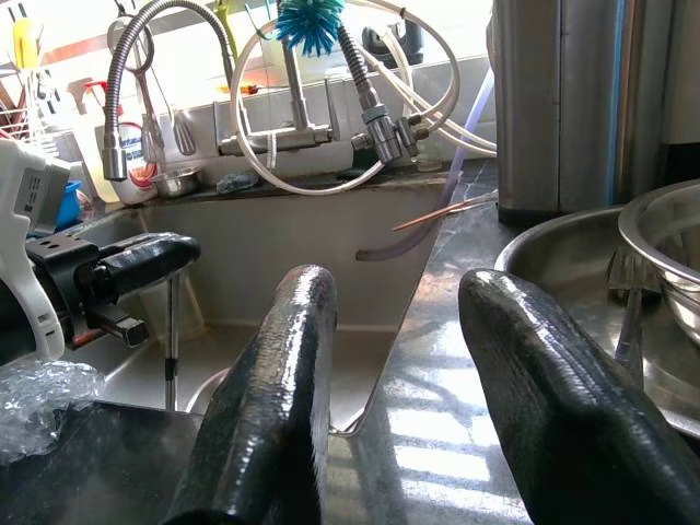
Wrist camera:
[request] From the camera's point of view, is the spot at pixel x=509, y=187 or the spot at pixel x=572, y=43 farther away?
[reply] It would be the spot at pixel x=509, y=187.
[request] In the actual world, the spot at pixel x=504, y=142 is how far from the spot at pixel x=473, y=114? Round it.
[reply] Somewhere around 18 centimetres.
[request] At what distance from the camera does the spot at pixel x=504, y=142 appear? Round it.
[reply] Close to 33 centimetres.
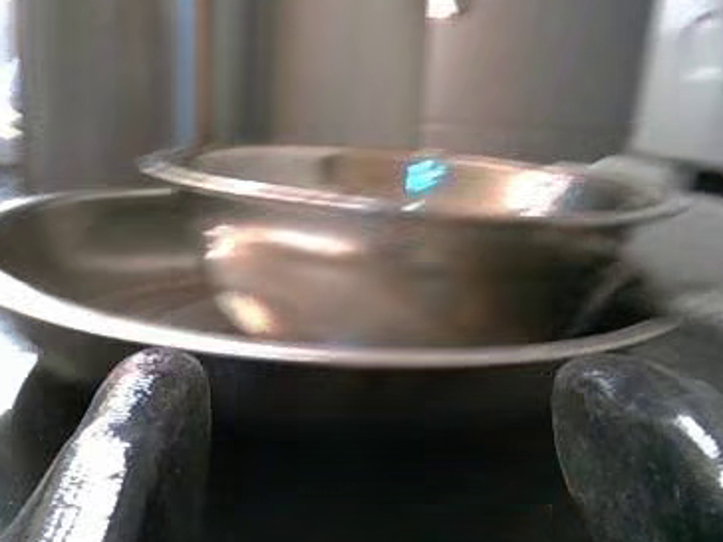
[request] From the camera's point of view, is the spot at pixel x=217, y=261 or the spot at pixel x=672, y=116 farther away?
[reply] It would be the spot at pixel x=672, y=116.
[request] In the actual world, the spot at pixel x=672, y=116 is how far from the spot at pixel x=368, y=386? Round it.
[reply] Somewhere around 39 centimetres.
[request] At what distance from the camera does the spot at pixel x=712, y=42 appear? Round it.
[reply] Close to 45 centimetres.
